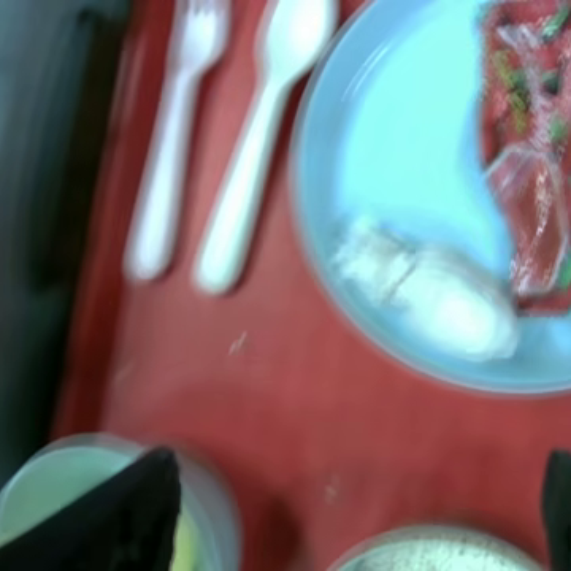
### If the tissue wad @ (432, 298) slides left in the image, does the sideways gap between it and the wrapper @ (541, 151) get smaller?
no

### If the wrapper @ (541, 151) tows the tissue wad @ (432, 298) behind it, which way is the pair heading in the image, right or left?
right

